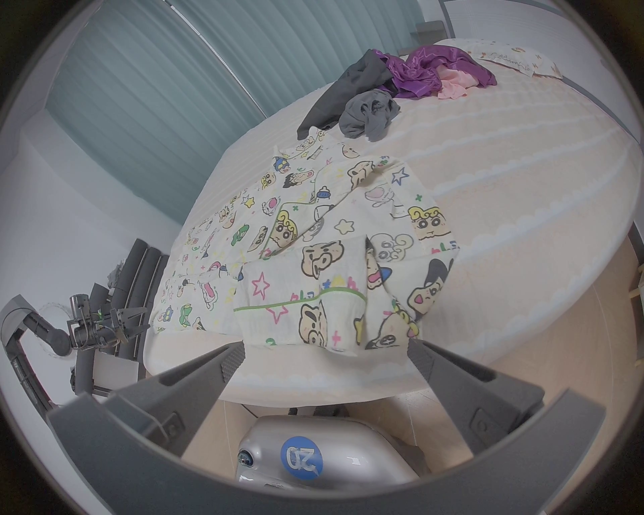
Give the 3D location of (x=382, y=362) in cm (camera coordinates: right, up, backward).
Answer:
(5.0, -8.5, -12.4)

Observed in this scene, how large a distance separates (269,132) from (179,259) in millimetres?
650

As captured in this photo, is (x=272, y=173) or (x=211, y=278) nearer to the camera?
(x=211, y=278)

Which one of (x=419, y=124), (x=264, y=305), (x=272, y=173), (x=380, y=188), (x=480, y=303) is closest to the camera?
(x=480, y=303)

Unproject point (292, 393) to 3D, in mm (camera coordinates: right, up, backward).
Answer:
(-30, -139, -149)

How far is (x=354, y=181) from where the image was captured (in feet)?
0.688

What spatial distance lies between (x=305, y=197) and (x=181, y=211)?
239.4 cm

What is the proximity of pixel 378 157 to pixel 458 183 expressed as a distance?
0.100 meters

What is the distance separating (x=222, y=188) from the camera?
21.75 inches

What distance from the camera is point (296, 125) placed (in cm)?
52.6

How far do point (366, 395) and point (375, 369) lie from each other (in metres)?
0.033

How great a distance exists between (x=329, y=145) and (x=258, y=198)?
0.176 meters

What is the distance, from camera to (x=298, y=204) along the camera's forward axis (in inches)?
8.91

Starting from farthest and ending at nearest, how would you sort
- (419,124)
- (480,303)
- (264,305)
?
(419,124)
(264,305)
(480,303)

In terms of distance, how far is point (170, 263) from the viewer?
501 millimetres

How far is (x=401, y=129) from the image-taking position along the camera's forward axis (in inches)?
9.64

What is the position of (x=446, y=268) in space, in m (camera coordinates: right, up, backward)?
(0.096, -0.008, -0.116)

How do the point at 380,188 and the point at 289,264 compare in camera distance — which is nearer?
the point at 289,264

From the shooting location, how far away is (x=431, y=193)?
0.166 metres

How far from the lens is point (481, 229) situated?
124 millimetres

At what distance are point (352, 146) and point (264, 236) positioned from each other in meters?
0.230

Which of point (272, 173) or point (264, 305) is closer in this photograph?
point (264, 305)

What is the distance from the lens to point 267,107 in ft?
3.651
